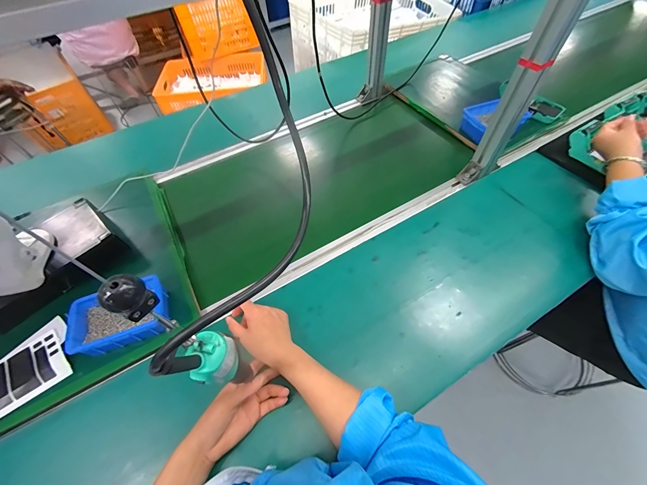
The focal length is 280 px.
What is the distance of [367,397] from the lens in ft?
1.25

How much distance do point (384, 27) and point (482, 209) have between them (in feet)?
1.89

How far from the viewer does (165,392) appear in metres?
0.51

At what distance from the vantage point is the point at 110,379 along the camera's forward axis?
0.48 metres

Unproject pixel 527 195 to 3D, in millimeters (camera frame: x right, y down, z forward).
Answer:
(487, -111, 669)

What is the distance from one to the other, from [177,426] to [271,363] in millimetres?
241

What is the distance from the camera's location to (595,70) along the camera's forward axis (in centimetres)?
162.2

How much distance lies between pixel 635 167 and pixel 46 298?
117.6cm

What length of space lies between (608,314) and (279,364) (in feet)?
2.46

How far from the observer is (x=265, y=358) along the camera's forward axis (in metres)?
0.44

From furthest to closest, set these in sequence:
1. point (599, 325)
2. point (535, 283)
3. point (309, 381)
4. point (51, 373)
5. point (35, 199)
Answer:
point (35, 199)
point (599, 325)
point (535, 283)
point (51, 373)
point (309, 381)

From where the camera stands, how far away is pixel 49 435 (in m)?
0.44

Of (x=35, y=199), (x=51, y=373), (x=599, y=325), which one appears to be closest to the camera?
(x=51, y=373)

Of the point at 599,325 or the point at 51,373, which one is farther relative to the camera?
the point at 599,325

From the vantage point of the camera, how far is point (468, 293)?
20.99 inches

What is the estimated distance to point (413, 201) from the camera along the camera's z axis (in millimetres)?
668

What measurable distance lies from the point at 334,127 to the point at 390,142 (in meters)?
0.18

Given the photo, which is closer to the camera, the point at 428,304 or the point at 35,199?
the point at 428,304

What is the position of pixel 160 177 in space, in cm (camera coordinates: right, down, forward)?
(-43.1, -17.2, 74.4)

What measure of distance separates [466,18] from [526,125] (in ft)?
3.30

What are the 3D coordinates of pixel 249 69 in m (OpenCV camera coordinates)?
(-0.538, -1.265, 2.045)

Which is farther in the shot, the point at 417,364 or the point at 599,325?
the point at 599,325

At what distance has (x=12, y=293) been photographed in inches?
19.56
